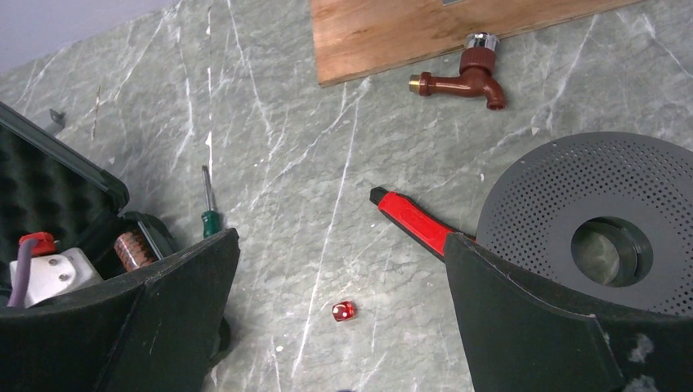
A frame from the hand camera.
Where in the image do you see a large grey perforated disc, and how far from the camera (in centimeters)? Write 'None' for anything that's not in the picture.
(605, 220), 29.8 centimeters
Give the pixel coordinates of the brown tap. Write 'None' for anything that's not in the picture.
(470, 77)
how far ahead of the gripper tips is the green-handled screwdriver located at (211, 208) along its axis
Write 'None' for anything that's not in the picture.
Approx. 20.4 centimeters.
